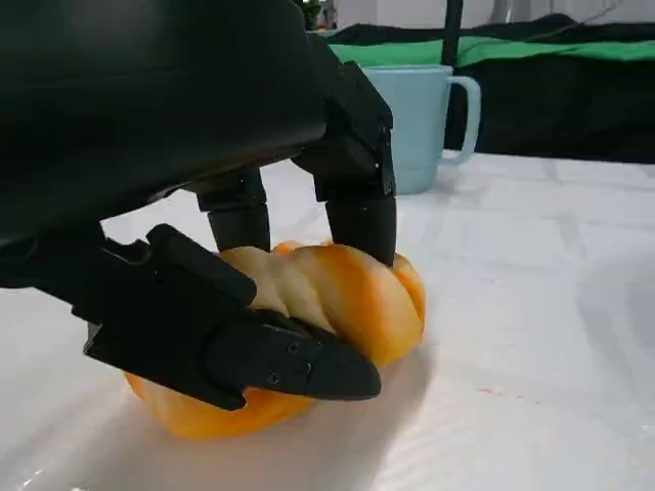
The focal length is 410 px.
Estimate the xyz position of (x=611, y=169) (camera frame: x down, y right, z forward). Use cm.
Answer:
(-7.8, 27.9, 40.0)

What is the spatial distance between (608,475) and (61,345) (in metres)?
0.220

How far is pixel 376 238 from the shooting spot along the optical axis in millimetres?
138

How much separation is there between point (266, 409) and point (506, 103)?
624 mm

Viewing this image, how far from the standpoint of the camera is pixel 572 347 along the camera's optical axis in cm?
17.4

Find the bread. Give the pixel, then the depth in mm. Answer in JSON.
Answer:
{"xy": [338, 297], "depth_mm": 127}

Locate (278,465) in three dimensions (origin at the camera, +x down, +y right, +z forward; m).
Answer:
(0.070, -0.017, 0.128)

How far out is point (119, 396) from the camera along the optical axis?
0.156 metres

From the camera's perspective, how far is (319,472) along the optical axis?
0.126 meters

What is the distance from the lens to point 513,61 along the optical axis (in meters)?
0.590

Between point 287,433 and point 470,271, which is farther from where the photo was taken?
point 470,271

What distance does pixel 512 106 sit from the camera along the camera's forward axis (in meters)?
0.609

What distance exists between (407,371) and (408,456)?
0.129ft

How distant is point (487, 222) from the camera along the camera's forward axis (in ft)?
0.969

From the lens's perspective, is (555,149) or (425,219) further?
(555,149)

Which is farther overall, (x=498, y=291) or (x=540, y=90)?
(x=540, y=90)

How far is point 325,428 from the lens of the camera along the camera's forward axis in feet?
0.463
